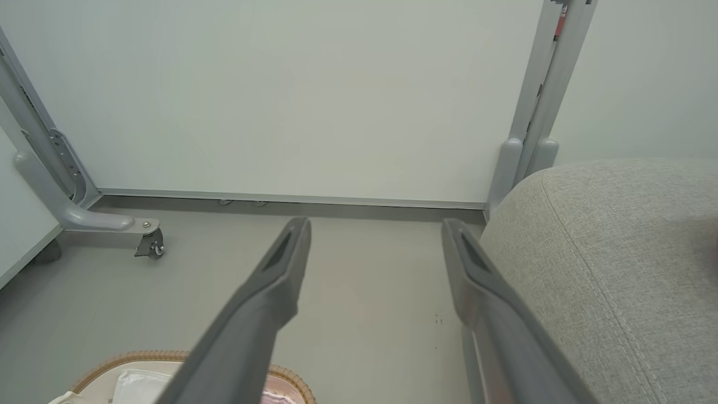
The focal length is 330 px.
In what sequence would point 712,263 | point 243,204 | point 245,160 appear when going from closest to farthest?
point 712,263
point 245,160
point 243,204

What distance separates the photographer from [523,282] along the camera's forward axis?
31.2cm

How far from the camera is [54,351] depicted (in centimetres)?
56.2

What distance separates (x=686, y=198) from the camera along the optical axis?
0.923ft

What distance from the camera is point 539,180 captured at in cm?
37.2

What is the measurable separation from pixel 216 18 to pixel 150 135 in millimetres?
301

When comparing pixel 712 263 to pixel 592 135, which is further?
pixel 592 135

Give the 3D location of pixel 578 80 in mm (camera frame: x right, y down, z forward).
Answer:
(374, -208, 547)

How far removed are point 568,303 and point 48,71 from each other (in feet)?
3.006

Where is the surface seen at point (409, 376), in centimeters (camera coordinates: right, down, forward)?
(7.9, 27.3, 51.3)

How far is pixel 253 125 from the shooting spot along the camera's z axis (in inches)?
25.84

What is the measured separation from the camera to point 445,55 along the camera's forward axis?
1.785ft

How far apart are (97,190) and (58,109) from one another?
21.1 cm

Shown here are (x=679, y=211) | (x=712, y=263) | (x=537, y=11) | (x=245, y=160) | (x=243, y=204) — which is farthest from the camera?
(x=243, y=204)

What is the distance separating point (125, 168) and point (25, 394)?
45.8 centimetres

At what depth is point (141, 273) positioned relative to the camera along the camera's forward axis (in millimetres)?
692

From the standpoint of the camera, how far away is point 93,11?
0.548 meters

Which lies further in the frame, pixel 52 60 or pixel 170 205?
pixel 170 205

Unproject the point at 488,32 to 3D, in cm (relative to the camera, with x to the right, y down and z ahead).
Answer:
(20.7, -27.1, 51.7)

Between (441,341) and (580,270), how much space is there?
0.343m

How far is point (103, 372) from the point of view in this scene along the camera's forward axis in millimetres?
385

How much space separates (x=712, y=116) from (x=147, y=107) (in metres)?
1.059
